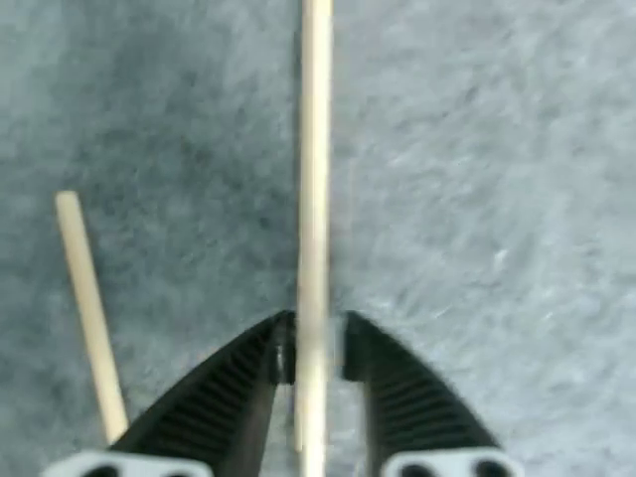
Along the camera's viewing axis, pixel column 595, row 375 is 0.14 metres out.
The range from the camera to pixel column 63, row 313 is 0.13 metres.
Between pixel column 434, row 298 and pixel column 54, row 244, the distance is 0.11 metres.
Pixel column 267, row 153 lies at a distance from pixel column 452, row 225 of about 0.06 metres.
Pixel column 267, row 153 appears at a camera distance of 0.13 metres.
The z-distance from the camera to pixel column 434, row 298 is 0.14 metres.
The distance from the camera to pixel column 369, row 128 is 0.13 metres.
